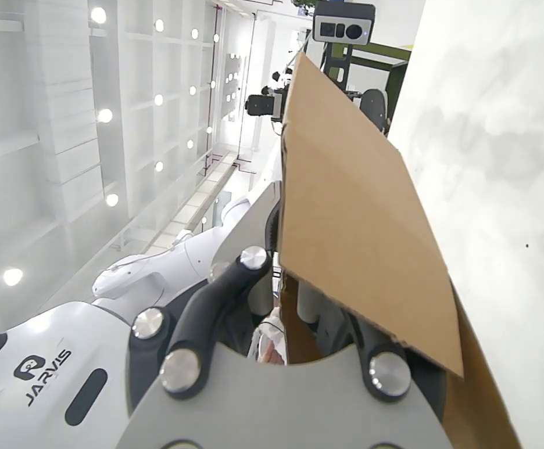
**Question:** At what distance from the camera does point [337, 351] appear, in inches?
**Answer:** 3.3 inches or so.

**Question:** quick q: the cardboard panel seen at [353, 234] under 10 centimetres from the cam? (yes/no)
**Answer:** yes

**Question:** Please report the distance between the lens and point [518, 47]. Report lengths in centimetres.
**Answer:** Maybe 23.9 centimetres.

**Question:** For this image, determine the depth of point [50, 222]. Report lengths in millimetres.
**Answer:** It's roughly 4081 millimetres from the lens.

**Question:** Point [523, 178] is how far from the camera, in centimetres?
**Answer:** Estimated at 23.9 centimetres.

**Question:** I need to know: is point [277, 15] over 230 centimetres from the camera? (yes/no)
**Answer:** yes

